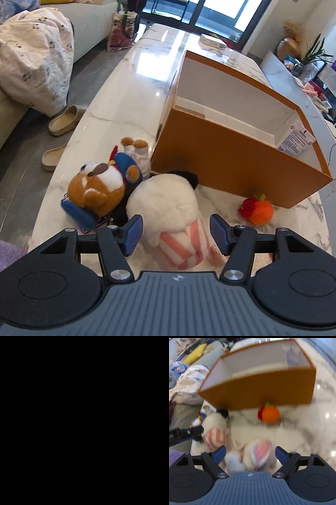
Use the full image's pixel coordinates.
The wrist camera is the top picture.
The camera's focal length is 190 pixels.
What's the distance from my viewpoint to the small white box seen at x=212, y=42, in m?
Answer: approximately 0.764 meters
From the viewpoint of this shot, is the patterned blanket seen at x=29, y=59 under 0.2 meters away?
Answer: no
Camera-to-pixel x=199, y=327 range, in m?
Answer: approximately 0.037 meters
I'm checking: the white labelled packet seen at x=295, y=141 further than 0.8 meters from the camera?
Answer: no
